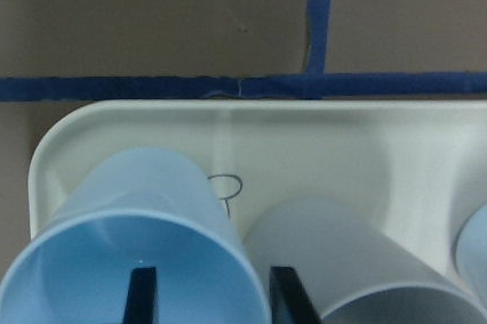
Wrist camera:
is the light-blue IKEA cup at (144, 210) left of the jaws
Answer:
yes
